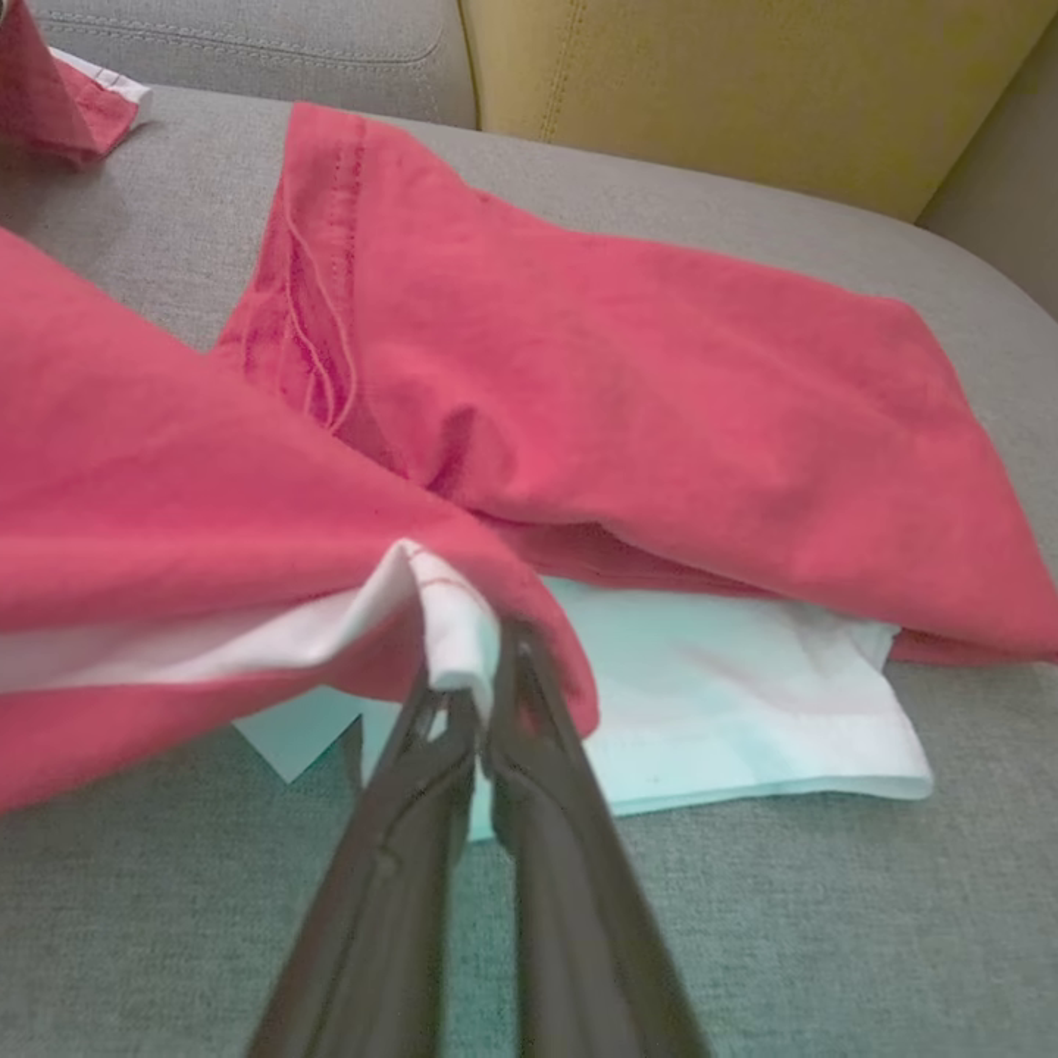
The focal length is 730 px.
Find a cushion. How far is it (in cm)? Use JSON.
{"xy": [753, 88], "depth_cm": 42.7}
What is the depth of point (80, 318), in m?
0.129
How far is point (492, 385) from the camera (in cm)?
15.5
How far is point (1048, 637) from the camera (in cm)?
18.1
